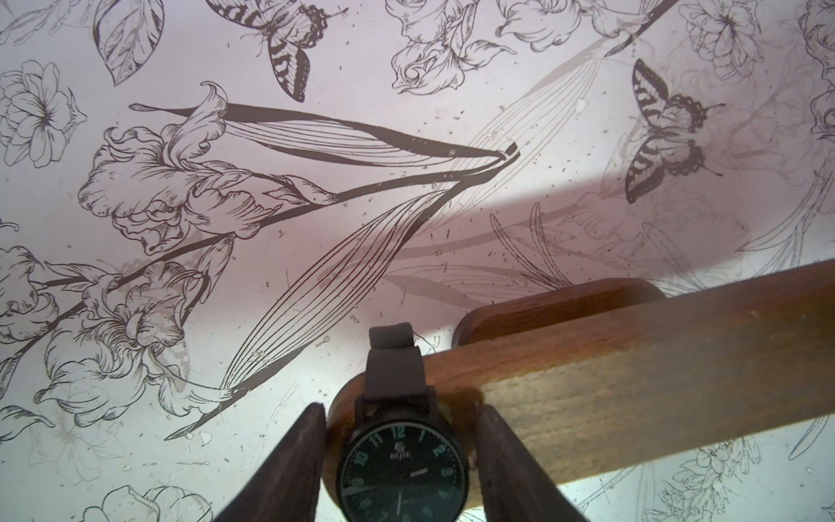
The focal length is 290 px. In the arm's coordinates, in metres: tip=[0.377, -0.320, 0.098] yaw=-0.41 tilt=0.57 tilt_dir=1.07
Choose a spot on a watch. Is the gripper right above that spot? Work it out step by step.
Watch: pixel (404, 472)
Where the gripper would land: (404, 421)
Gap right in the image ~ -0.001 m
Gap up in the image ~ -0.006 m
Image right, in the arm's axes = (cos(yaw), sin(yaw)) = (cos(-0.41), sin(-0.41)) = (0.917, -0.399)
Image up, in the arm's axes = (-sin(yaw), cos(yaw)) = (0.399, 0.917)
Move = gap right * image right + gap up * image up = -0.001 * (0.917, -0.399) + (-0.006) * (0.399, 0.917) = (-0.003, -0.005) m
Goal = tip + move = (0.377, -0.320) + (-0.003, -0.005) = (0.374, -0.325) m
Length of the move = sqrt((-0.003)**2 + (-0.005)**2) = 0.006 m
Lined up (within 0.02 m)? 0.006 < 0.02, so yes
